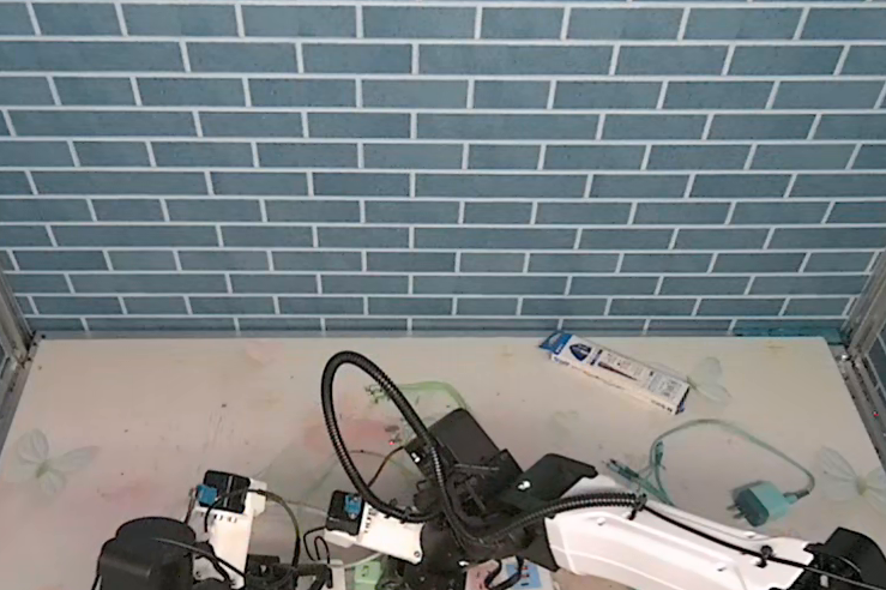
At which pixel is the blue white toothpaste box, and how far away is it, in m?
(630, 377), 1.178 m
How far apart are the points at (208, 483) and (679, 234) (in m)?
0.73
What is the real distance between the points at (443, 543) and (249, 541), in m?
0.17
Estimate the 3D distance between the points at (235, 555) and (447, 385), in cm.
51.8
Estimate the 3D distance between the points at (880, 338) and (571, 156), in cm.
55.0
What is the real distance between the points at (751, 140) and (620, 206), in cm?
16.7
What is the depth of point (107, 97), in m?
1.00
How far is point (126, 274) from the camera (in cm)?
120.5
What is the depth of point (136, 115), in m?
1.02
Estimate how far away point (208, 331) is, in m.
1.24
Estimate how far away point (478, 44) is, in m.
0.95
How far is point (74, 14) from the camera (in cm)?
92.7
